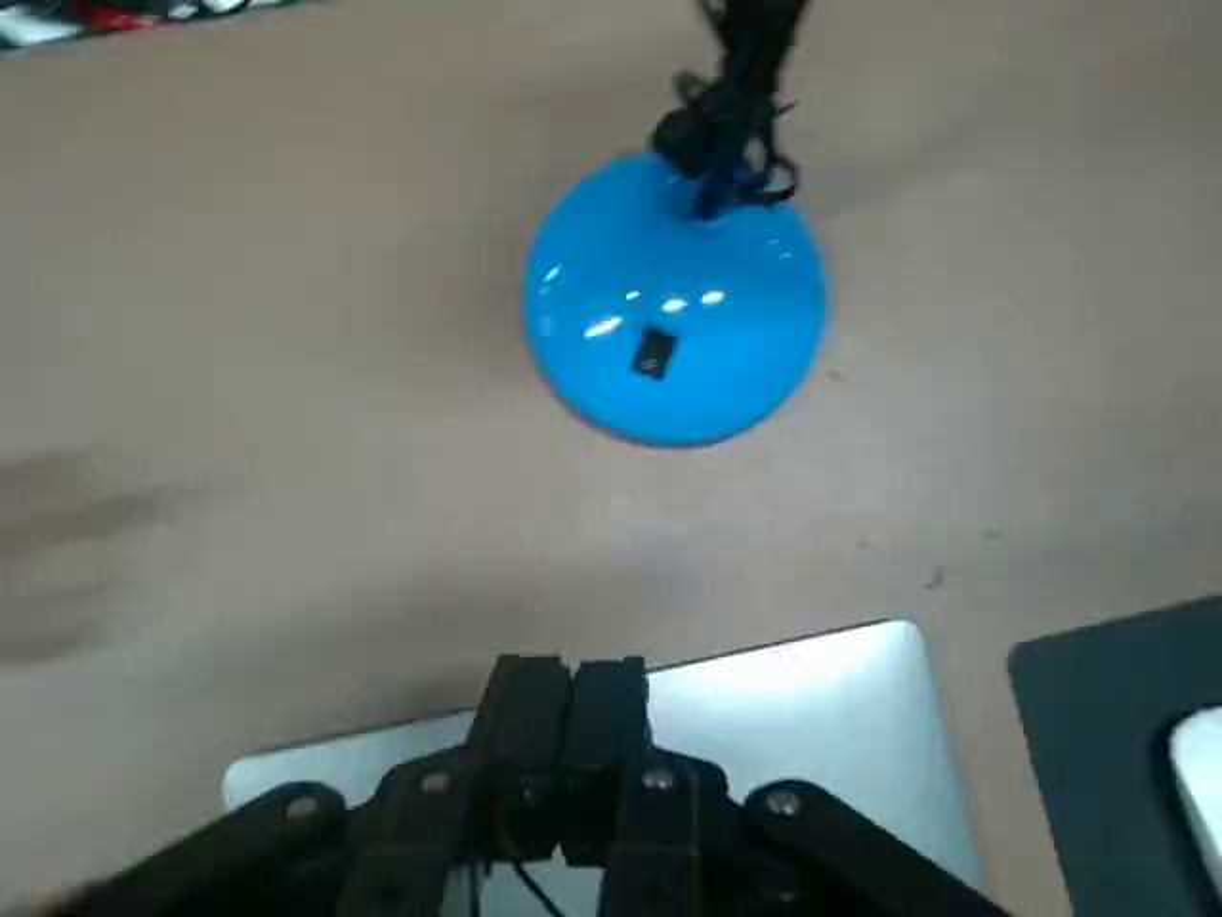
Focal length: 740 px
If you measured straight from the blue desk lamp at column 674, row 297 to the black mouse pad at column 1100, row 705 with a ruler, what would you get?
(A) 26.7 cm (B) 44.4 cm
(A)
